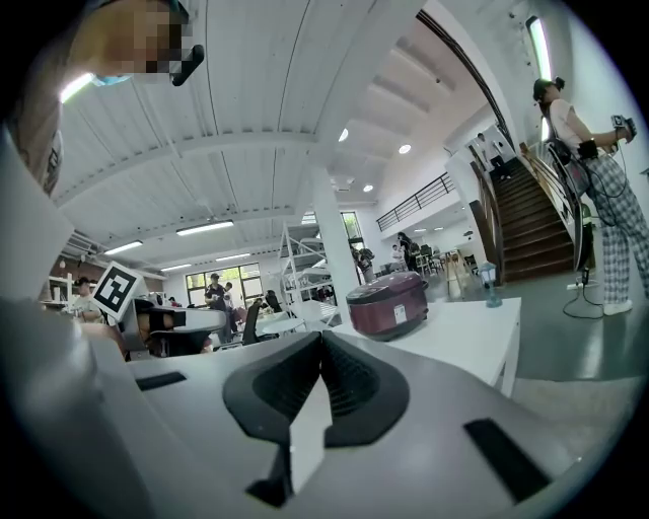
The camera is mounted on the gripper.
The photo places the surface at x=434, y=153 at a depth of 4.8 m.
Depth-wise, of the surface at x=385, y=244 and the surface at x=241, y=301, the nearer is the surface at x=241, y=301.
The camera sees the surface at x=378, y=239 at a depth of 7.8 m.
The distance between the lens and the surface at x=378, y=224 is 8.0 m.
